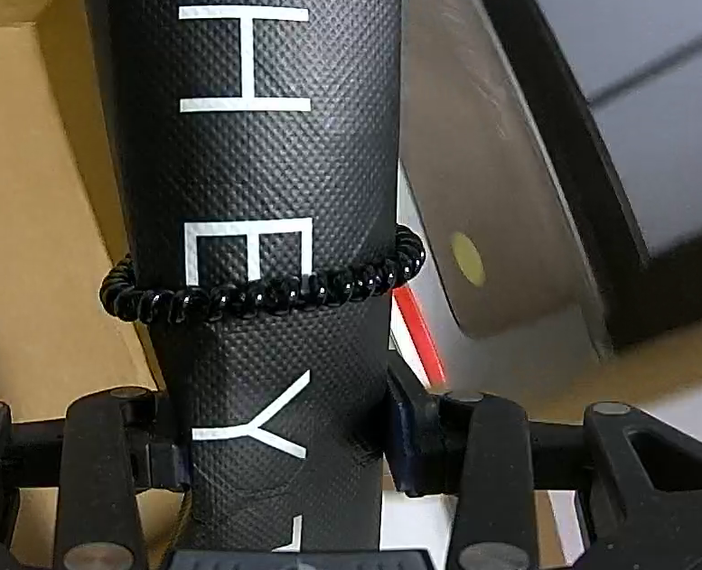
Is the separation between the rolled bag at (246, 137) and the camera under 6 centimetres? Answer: No.
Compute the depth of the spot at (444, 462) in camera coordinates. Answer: Approximately 9.8 centimetres.
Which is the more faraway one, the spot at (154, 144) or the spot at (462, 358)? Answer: The spot at (462, 358).
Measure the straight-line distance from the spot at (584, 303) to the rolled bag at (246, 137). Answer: Approximately 87.5 centimetres.
